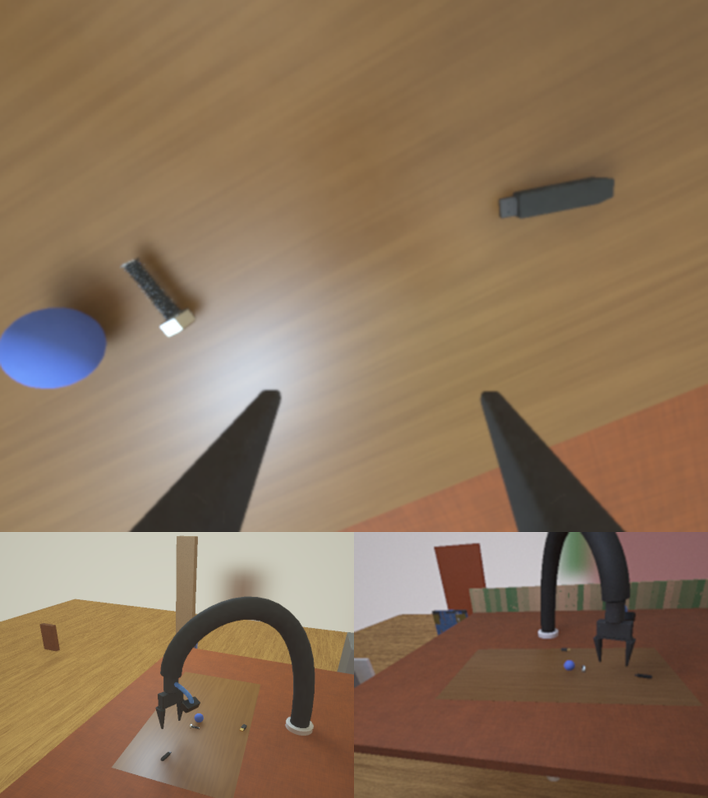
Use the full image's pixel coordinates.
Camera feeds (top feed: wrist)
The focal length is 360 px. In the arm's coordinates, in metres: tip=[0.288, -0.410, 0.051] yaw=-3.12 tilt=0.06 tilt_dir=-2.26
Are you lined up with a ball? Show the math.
Ball: at (52, 348)
Spot straight below the gripper: (377, 326)
Gap right in the image ≈ -0.124 m
Gap up in the image ≈ 0.005 m (measured in the arm's xy plane; from this camera angle, the point appears below the landing spot)
Image right, in the arm's axes = (cos(yaw), sin(yaw)) = (cos(-3.12), sin(-3.12)) = (-1.000, -0.022)
Image up, in the arm's axes = (-sin(yaw), cos(yaw)) = (0.022, -1.000)
Move = gap right * image right + gap up * image up = -0.124 * (-1.000, -0.022) + 0.005 * (0.022, -1.000) = (0.124, -0.002) m
New position = tip + move = (0.288, -0.410) + (0.124, -0.002) = (0.412, -0.412) m
Length of the move = sqrt(0.124^2 + (-0.002)^2) = 0.124 m
Lined up (within 0.02 m)? 0.124 >= 0.02, so no
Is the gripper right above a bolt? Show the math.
Bolt: at (161, 299)
Spot straight below the gripper: (377, 326)
Gap right in the image ≈ -0.092 m
Gap up in the image ≈ 0.017 m
Image right, in the arm's axes = (cos(yaw), sin(yaw)) = (cos(-3.12), sin(-3.12)) = (-1.000, -0.022)
Image up, in the arm's axes = (-sin(yaw), cos(yaw)) = (0.022, -1.000)
Move = gap right * image right + gap up * image up = -0.092 * (-1.000, -0.022) + 0.017 * (0.022, -1.000) = (0.092, -0.015) m
New position = tip + move = (0.288, -0.410) + (0.092, -0.015) = (0.380, -0.425) m
Length of the move = sqrt(0.092^2 + (-0.015)^2) = 0.093 m
Lined up (within 0.02 m)? 0.093 >= 0.02, so no
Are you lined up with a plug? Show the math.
Plug: at (556, 197)
Spot straight below the gripper: (377, 326)
Gap right in the image ≈ 0.071 m
Gap up in the image ≈ 0.060 m
Image right, in the arm's axes = (cos(yaw), sin(yaw)) = (cos(-3.12), sin(-3.12)) = (-1.000, -0.022)
Image up, in the arm's axes = (-sin(yaw), cos(yaw)) = (0.022, -1.000)
Move = gap right * image right + gap up * image up = 0.071 * (-1.000, -0.022) + 0.060 * (0.022, -1.000) = (-0.070, -0.062) m
New position = tip + move = (0.288, -0.410) + (-0.070, -0.062) = (0.218, -0.472) m
Length of the move = sqrt((-0.070)^2 + (-0.062)^2) = 0.094 m
Lined up (within 0.02 m)? 0.094 >= 0.02, so no
